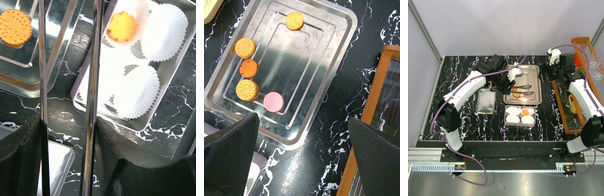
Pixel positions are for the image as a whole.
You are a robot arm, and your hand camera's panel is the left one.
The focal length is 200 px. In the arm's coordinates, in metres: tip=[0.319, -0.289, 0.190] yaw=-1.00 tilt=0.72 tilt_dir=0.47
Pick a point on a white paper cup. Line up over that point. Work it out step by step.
White paper cup: at (168, 24)
Spot straight below the gripper: (62, 88)
Offset right in the image ≈ 0.154 m
Offset up in the image ≈ 0.099 m
Image right, in the arm's axes = (cos(yaw), sin(yaw)) = (cos(-1.00), sin(-1.00)) = (0.540, -0.841)
Image up, in the arm's axes = (-sin(yaw), cos(yaw)) = (0.841, 0.540)
Move = offset right · image right + offset up · image up = 0.154 · (0.540, -0.841) + 0.099 · (0.841, 0.540) = (0.166, -0.076) m
Target = tip + move = (0.319, -0.289) + (0.166, -0.076) = (0.485, -0.365) m
Length of the move = √(0.166² + (-0.076)²) = 0.183 m
Lined up before the move (within 0.02 m)? 0.183 ≥ 0.02, so no
